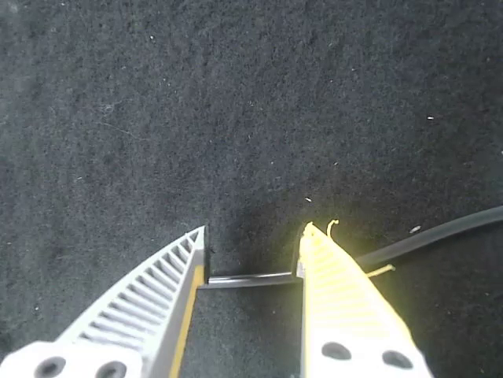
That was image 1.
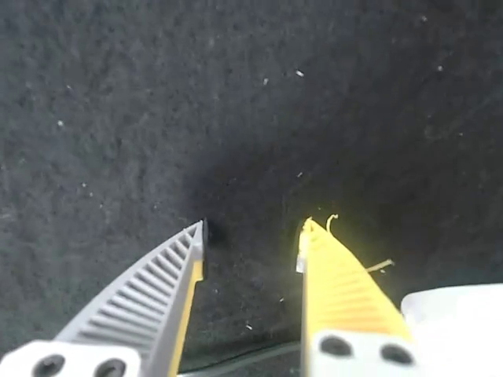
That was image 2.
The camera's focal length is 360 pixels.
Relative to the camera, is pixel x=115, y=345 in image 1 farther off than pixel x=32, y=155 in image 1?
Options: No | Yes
No
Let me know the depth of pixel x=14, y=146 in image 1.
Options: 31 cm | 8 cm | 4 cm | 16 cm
16 cm
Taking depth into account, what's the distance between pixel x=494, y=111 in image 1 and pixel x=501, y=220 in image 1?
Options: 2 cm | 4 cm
4 cm
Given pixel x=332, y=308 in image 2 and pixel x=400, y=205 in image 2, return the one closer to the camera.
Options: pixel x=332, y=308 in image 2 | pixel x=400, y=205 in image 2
pixel x=332, y=308 in image 2
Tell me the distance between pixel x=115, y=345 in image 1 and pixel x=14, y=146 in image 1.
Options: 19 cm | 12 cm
12 cm
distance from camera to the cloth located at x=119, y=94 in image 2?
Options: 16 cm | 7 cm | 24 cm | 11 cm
11 cm
